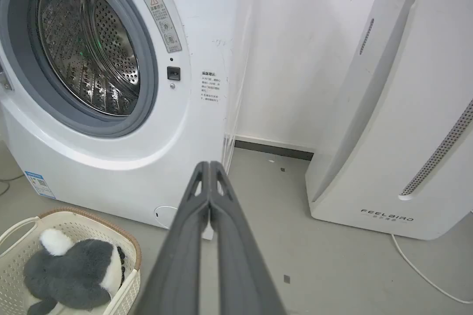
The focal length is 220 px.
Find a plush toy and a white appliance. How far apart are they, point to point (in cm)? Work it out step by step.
Plush toy: pixel (75, 270), depth ≈ 44.5 cm
White appliance: pixel (396, 176), depth ≈ 51.7 cm
Offset across the image ≈ 76.8 cm
Depth offset = 51.7 − 44.5 = 7.2 cm
Total distance = √(offset across the image² + depth offset²) = √(76.8² + 7.2²) = 77.1 cm
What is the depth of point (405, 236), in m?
0.64
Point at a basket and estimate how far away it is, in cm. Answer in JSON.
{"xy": [1, 293], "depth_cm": 42.8}
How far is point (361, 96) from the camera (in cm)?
47.9
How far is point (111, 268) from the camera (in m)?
0.47
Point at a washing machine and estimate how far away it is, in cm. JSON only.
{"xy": [102, 79], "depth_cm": 63.1}
